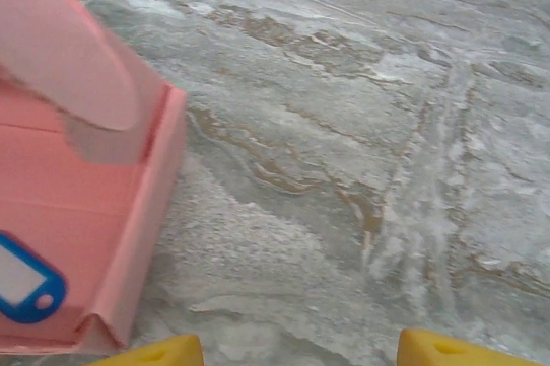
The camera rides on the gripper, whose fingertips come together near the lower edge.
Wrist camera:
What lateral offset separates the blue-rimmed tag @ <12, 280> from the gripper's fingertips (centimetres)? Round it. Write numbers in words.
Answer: Left eleven centimetres.
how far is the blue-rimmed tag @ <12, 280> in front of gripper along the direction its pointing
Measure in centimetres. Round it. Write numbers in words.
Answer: Six centimetres.
